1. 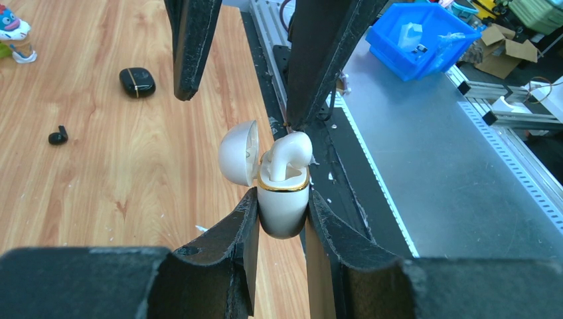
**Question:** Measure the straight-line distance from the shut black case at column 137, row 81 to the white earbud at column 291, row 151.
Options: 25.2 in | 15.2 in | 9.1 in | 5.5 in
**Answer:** 15.2 in

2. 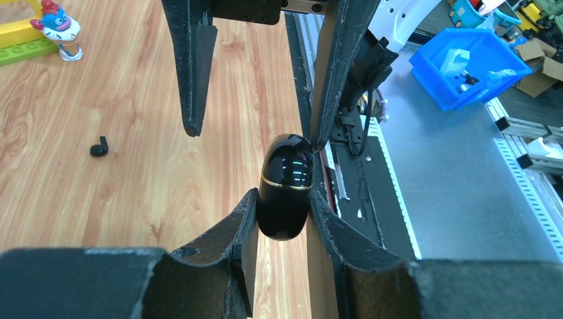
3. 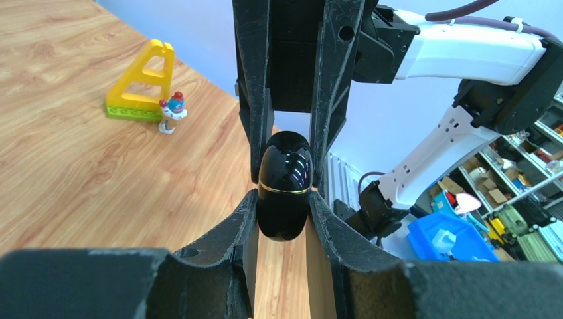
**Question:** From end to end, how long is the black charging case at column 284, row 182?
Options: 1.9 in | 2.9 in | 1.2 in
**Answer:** 1.9 in

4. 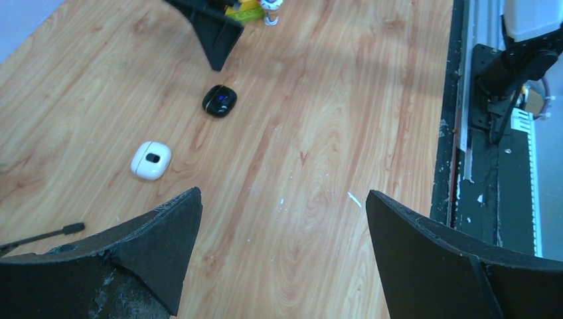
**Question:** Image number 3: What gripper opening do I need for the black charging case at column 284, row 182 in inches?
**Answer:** 0.8 in

